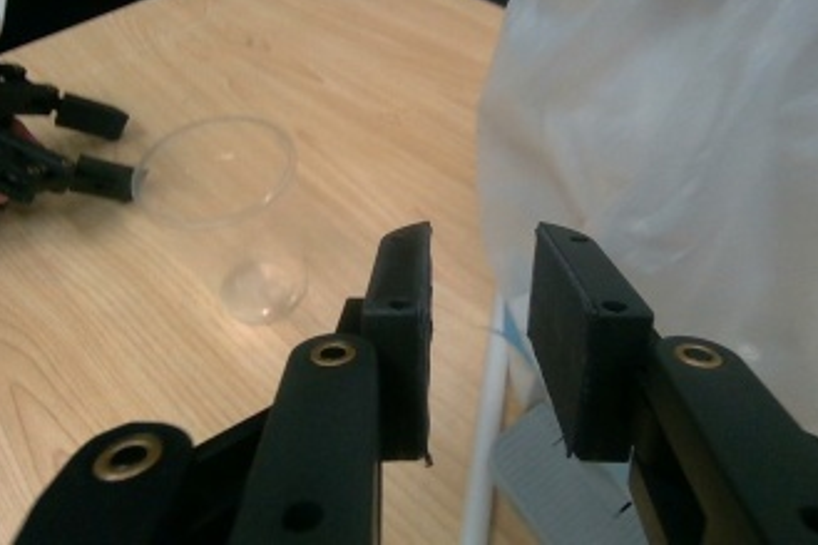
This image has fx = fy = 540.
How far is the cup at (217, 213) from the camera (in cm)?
27.4
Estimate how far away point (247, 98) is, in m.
0.422
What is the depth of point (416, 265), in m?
0.089
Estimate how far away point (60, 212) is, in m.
0.345
